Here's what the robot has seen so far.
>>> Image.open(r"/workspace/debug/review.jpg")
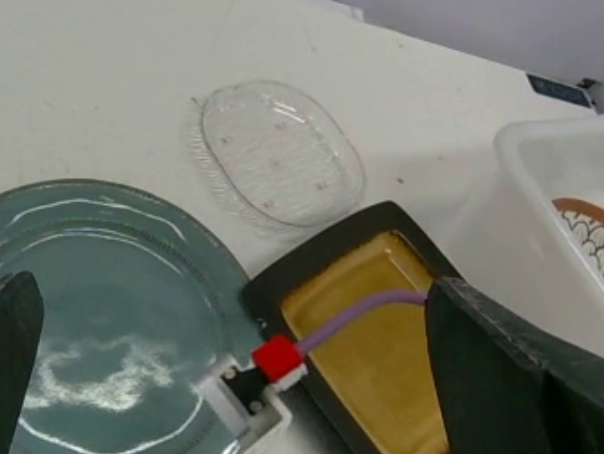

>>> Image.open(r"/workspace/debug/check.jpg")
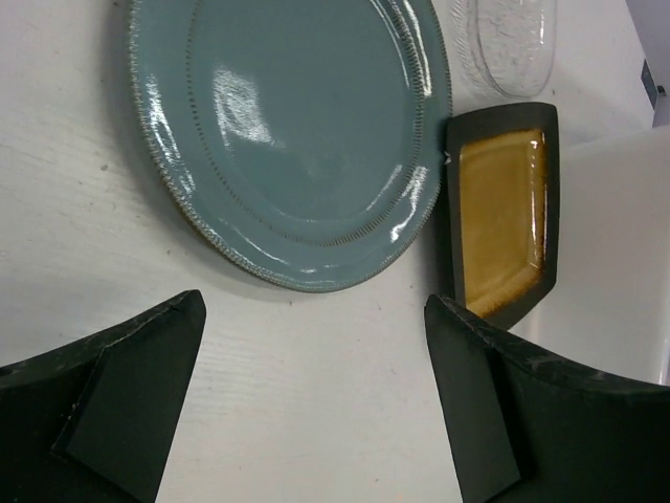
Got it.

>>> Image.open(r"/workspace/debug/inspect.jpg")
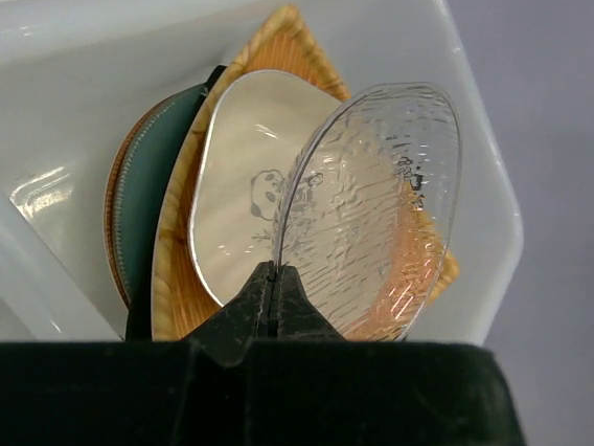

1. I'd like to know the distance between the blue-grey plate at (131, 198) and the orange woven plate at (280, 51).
4.9 inches
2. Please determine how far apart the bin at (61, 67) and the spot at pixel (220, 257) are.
4.4 inches
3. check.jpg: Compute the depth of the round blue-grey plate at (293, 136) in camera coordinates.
9.2 inches
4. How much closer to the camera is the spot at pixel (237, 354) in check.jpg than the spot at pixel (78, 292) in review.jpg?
8.2 inches
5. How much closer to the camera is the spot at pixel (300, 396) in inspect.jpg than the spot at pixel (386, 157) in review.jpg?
25.2 inches
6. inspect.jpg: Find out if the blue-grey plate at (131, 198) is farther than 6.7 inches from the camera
Yes
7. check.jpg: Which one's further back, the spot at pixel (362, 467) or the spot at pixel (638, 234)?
The spot at pixel (638, 234)
